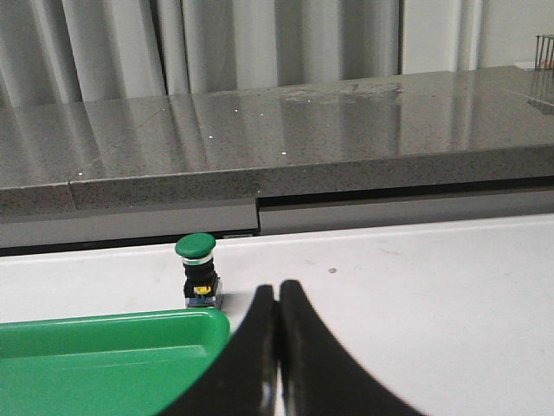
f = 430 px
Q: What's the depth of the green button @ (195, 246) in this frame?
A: 39.5 centimeters
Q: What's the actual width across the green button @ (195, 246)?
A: 3.6 centimeters
